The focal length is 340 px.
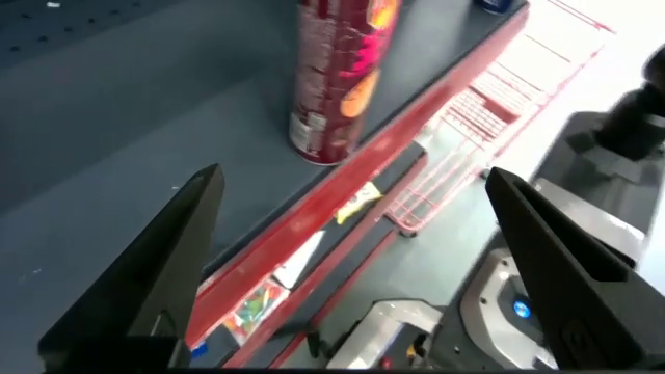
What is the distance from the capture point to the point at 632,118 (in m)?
0.442

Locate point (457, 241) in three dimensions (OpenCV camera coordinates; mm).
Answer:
(524, 198, 1415)

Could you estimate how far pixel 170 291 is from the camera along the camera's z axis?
85mm

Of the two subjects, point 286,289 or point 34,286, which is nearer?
point 34,286

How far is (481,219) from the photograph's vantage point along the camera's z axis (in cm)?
149.0

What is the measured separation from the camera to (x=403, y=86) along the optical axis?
0.393 metres

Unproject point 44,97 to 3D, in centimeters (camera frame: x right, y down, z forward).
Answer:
(-26.8, -9.1, 31.6)

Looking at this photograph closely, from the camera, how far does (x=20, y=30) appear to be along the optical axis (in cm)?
31.7

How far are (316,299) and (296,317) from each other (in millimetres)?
83

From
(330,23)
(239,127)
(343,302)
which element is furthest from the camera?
(343,302)

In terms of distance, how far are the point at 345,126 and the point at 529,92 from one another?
96.6 centimetres

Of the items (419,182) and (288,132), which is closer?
(288,132)

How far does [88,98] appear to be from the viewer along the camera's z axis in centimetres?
32.3

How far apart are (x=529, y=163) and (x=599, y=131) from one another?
4.447ft

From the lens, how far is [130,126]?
1.028 feet

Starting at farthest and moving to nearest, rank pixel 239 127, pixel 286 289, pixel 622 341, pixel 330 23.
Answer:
pixel 286 289 → pixel 239 127 → pixel 330 23 → pixel 622 341

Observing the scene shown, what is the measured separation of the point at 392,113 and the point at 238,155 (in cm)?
16.9

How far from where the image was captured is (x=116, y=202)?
0.275 m

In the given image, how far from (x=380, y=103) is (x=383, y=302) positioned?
0.777 meters

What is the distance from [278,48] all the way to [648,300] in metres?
0.398

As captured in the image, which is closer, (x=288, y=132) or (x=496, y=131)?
(x=288, y=132)

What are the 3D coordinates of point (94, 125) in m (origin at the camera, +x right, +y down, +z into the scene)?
(-0.216, -0.063, 0.308)

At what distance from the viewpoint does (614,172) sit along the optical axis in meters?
0.469
